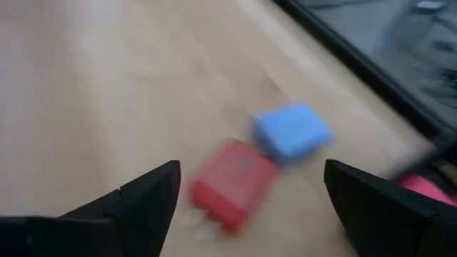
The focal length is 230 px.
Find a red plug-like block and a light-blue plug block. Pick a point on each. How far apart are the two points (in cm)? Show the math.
Red plug-like block: at (232, 182), depth ≈ 15.9 cm
Light-blue plug block: at (290, 130), depth ≈ 19.2 cm
Gap across the image ≈ 6.1 cm
Depth gap = 19.2 − 15.9 = 3.3 cm
Straight-line distance = √(gap across the image² + depth gap²) = √(6.1² + 3.3²) = 6.9 cm
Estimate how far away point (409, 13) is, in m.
2.088
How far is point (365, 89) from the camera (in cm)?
28.1
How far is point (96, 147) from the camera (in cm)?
18.6
